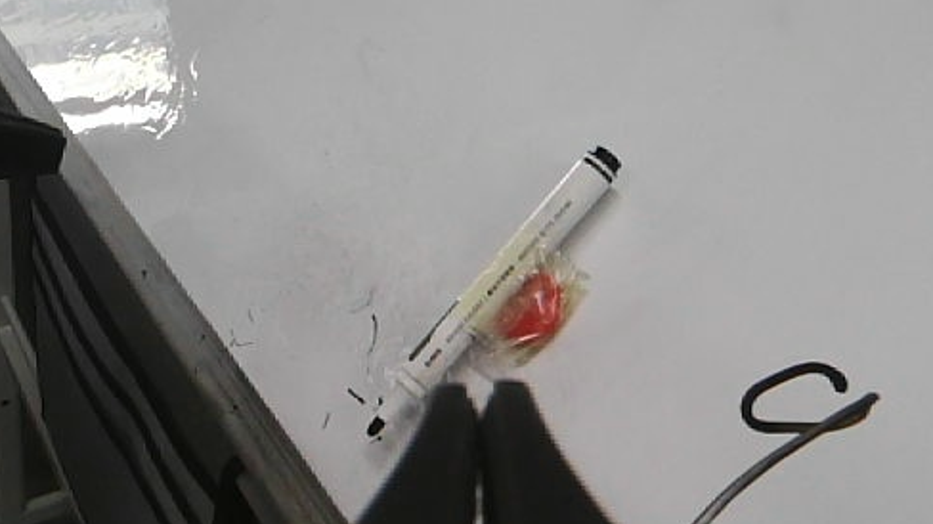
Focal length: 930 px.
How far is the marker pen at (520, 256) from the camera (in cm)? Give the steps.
Physical span ≈ 14.2 cm
Edge pixels: (368, 430), (611, 153)
Span in the image = √((611 - 368)² + (430 - 153)²) = 368 px
Depth = focal length × physical span / span in the image = 930 × 14.2 / 368 = 35.9 cm
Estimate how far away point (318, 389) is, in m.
0.39
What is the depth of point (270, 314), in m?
0.42
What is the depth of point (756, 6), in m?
0.37
